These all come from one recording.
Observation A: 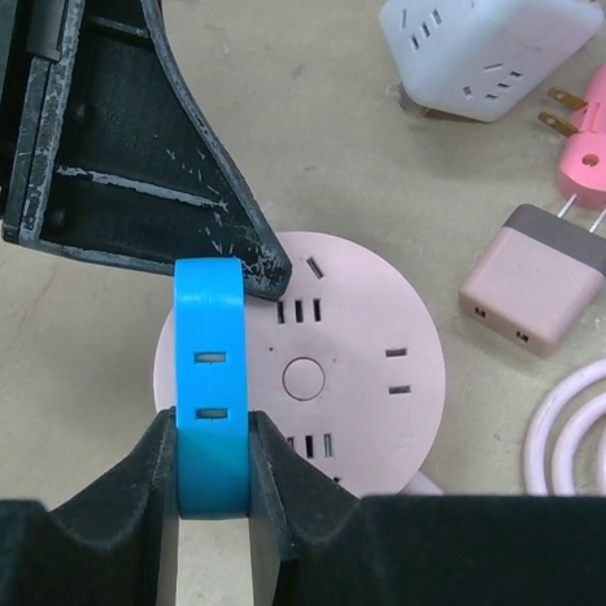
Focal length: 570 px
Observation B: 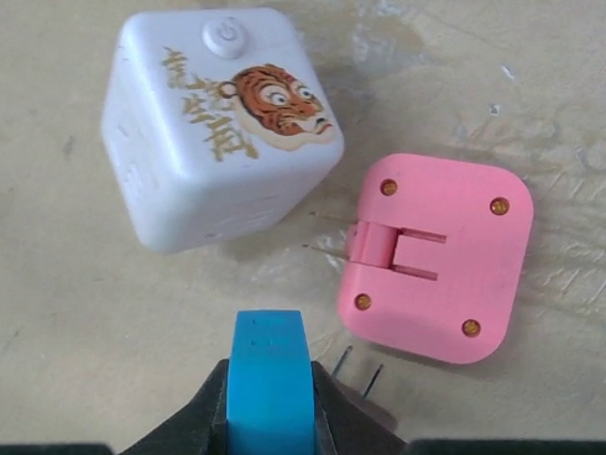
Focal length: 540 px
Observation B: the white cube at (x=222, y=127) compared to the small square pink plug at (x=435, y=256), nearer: the white cube
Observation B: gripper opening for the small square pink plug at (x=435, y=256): 5.5 centimeters
